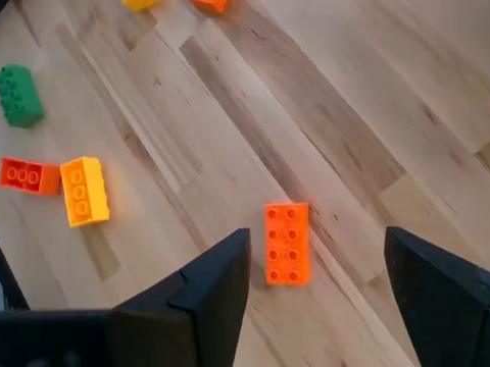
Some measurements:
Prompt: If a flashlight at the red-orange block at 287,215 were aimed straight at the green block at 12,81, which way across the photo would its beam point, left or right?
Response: left

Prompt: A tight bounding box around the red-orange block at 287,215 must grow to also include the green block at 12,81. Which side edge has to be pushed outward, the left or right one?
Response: left

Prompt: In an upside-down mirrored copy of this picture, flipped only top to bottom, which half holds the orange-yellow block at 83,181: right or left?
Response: left

